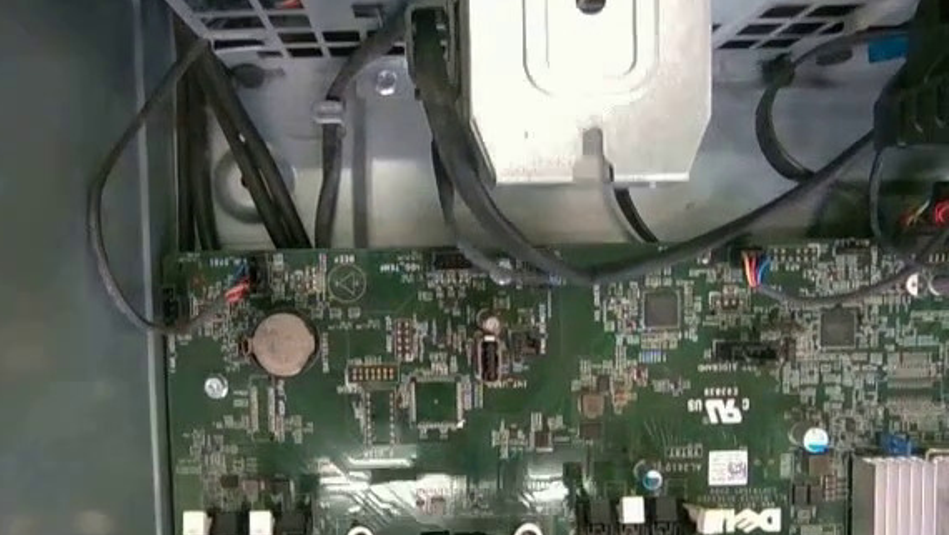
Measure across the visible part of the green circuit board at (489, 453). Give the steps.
Physical size ≈ 22.6 cm
Edges: (169, 437), (849, 473)
Size in the image = sqrt((849 - 169)^2 + (473 - 437)^2) = 681 px
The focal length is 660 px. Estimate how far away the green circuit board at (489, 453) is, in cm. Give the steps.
Depth = focal length * physical size / size in the image = 660 * 22.6 / 681 = 21.9 cm
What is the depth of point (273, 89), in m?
0.229
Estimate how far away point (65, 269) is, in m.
0.162
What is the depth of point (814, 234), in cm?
22.4
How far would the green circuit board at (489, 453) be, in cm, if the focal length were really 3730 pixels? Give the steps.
Depth = focal length * physical size / size in the image = 3730 * 22.6 / 681 = 123.8 cm
